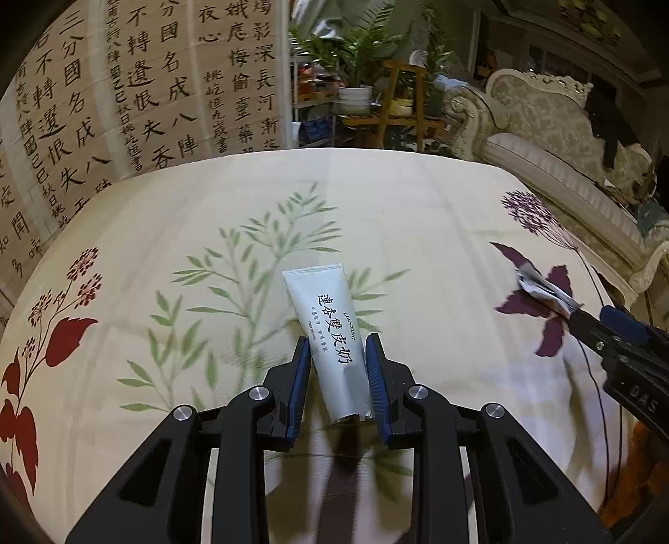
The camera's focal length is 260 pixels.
lens-to-spot at pixel <355, 136> distance (m): 1.199
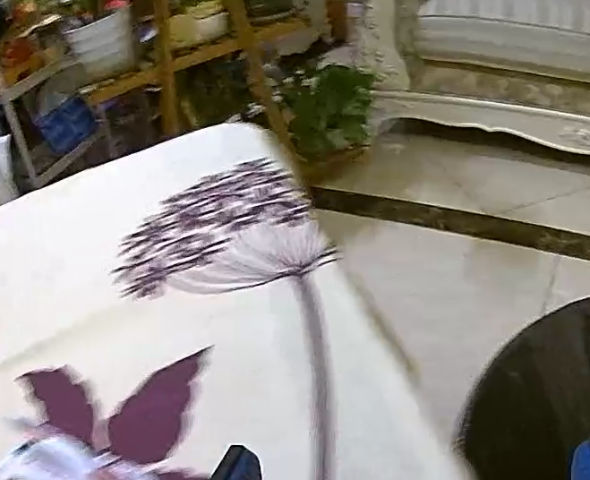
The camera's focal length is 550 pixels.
lens-to-spot at pixel <177, 453> distance (m): 0.182
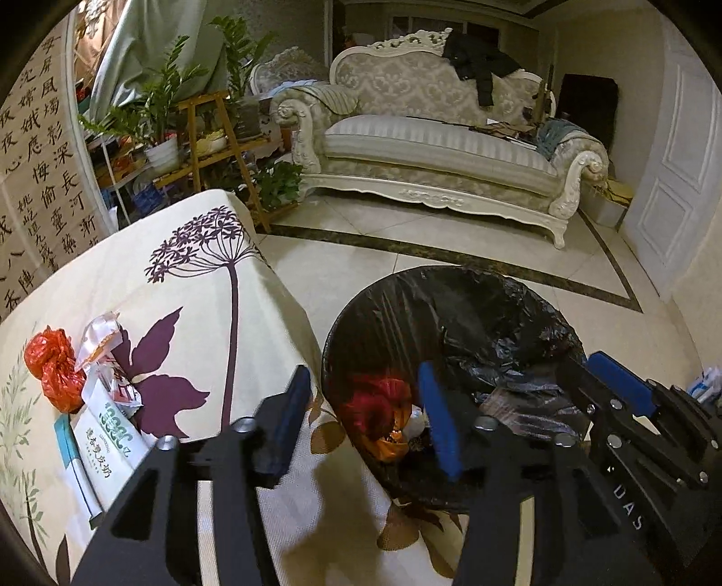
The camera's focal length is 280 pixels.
lens-to-spot at pixel <358, 257> distance (m): 1.215
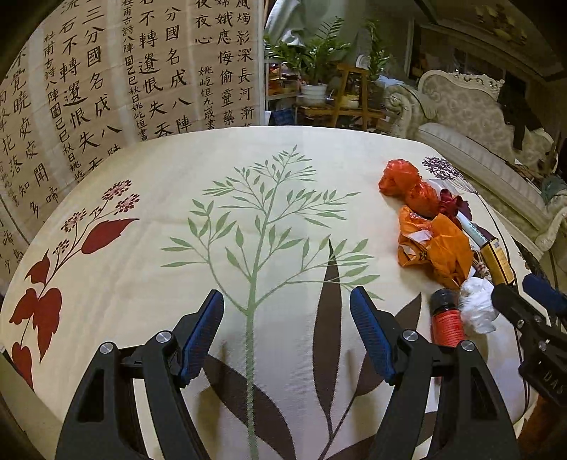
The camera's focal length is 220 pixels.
lens-to-spot at pixel <419, 277> distance (m): 0.158
